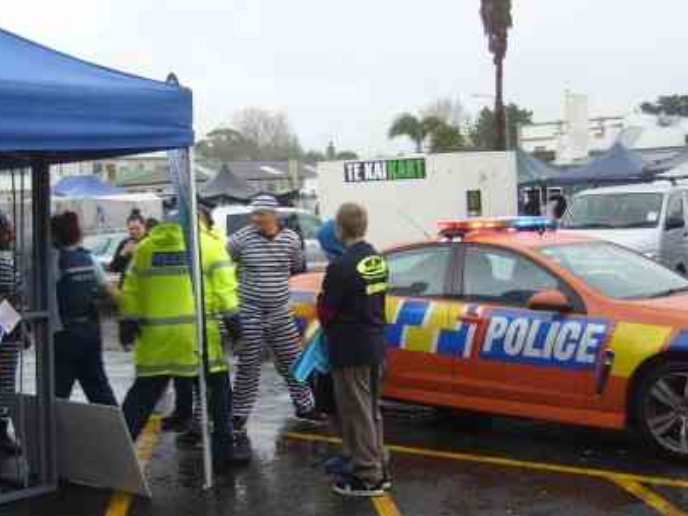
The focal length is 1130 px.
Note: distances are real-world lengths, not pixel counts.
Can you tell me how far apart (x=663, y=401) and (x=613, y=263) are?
1343mm

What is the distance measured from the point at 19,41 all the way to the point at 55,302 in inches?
60.7

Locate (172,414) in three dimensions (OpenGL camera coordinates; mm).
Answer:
(-1340, -1227, -8768)

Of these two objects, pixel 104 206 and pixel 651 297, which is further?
pixel 104 206

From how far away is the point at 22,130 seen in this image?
558 cm

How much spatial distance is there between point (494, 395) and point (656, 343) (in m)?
1.17

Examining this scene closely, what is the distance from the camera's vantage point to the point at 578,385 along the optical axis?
7360 millimetres

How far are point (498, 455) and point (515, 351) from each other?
699mm

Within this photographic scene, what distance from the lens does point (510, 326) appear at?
7.66m

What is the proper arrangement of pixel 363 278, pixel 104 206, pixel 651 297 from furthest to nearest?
pixel 104 206
pixel 651 297
pixel 363 278

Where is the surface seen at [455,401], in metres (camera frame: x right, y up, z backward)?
(0.78, -1.00, -7.94)

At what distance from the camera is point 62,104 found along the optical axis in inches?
226

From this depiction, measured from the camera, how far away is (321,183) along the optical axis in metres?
22.8

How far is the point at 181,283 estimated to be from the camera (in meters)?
6.92

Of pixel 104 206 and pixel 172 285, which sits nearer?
pixel 172 285

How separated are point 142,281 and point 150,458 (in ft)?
4.55

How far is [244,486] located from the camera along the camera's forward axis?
22.3ft

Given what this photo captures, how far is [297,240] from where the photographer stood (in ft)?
27.1

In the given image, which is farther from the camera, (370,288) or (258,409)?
(258,409)

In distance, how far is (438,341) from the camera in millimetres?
7983

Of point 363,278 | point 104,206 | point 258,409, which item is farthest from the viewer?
point 104,206

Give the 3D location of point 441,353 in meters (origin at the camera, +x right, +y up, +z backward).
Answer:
(0.69, -0.67, -7.96)

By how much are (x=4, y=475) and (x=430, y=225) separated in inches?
625
